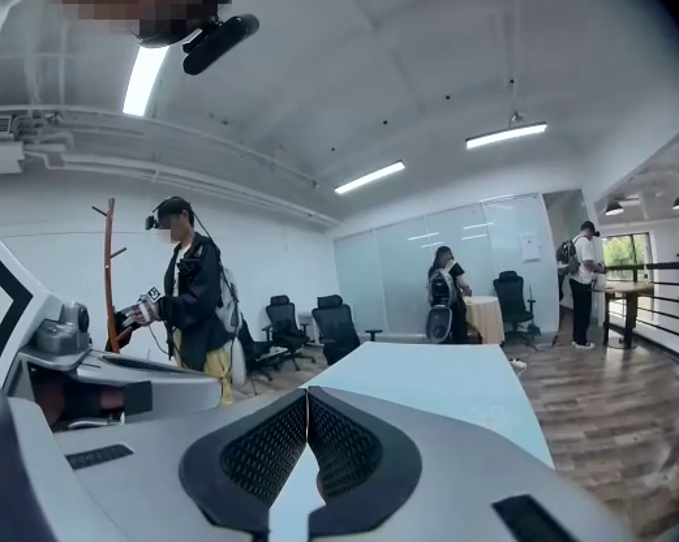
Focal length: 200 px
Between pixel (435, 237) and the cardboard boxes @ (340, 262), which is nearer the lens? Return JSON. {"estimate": null}
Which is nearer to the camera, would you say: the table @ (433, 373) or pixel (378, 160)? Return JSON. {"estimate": "table @ (433, 373)"}
